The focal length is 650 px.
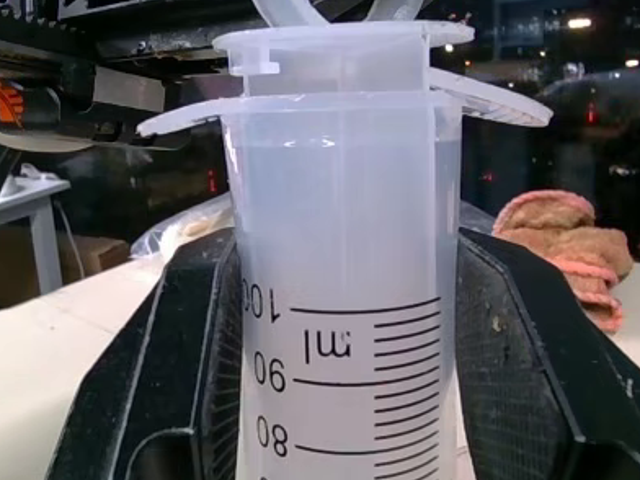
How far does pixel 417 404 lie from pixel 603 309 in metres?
0.489

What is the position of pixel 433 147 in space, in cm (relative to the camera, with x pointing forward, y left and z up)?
(8.4, -1.4, 1.2)

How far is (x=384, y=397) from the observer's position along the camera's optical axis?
0.088 metres

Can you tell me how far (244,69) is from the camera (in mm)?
89

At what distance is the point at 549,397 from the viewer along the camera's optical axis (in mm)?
63

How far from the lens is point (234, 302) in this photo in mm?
83

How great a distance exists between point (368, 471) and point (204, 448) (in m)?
0.037

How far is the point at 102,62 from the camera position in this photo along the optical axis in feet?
0.393

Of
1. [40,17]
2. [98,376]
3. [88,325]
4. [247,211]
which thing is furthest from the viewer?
[88,325]

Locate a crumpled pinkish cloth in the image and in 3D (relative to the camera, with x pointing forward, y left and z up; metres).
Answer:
(567, 239), at (0.586, -0.217, 0.001)

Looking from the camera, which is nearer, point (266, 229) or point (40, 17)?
point (266, 229)

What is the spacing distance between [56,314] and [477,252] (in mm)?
685

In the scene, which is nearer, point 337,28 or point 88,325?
point 337,28

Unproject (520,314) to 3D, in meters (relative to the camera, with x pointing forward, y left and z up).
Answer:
(0.073, -0.022, -0.008)

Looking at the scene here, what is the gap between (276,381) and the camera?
89 mm

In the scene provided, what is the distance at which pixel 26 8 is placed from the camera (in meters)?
0.124

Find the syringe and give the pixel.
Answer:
(338, 377)

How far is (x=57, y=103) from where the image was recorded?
4.56 inches
